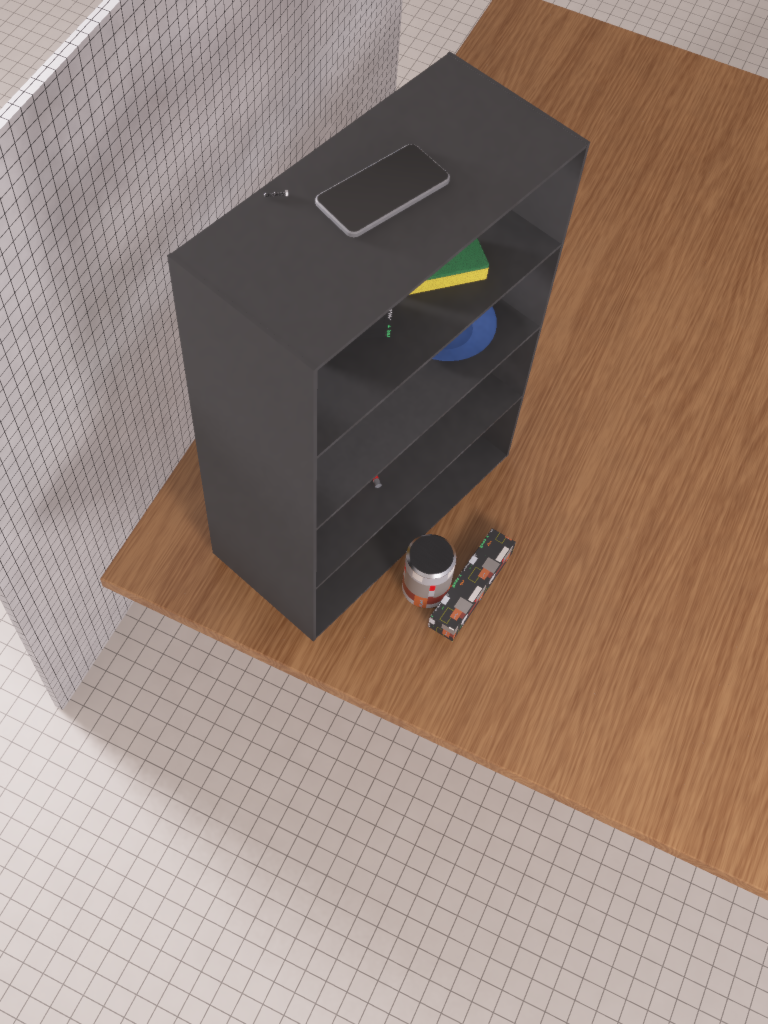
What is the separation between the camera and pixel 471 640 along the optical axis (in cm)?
183.0

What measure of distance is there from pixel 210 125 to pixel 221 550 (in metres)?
0.784

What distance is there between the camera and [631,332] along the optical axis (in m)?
2.146

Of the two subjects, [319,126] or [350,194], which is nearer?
[350,194]

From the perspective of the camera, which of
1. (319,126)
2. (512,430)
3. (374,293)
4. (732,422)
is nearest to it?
(374,293)

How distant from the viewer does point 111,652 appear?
105.17 inches

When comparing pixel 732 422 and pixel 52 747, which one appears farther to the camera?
pixel 52 747

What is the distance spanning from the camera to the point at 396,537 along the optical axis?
1.907m

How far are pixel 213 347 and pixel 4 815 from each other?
1.500m

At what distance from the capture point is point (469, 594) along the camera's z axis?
1825 mm

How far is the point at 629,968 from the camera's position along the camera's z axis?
7.850ft

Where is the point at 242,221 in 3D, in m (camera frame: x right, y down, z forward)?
(-0.156, -0.319, 1.323)

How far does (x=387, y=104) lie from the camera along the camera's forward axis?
1.426 meters

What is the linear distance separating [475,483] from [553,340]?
33.9 cm

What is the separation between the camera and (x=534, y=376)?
82.12 inches

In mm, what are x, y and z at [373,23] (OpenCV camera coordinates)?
(-23, -1077, 2651)

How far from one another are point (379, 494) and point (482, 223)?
20.38 inches
